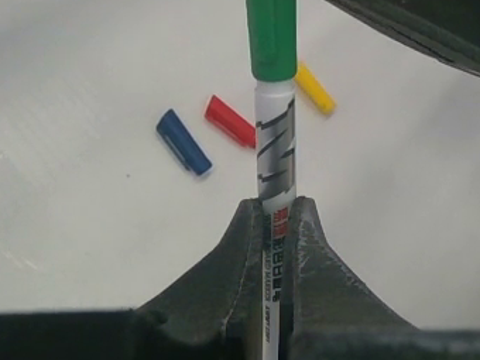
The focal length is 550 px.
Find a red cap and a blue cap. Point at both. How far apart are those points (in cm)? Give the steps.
Red cap: pixel (236, 127), depth ≈ 33.9 cm
Blue cap: pixel (170, 127), depth ≈ 31.8 cm
Offset across the image ≈ 3.6 cm
Depth offset = 33.9 - 31.8 = 2.1 cm
Distance = sqrt(offset across the image^2 + depth offset^2) = sqrt(3.6^2 + 2.1^2) = 4.2 cm
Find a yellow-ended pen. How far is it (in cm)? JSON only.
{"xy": [308, 82], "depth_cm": 38.0}
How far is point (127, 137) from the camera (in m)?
0.312
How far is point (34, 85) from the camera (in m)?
0.299
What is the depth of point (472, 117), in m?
0.457
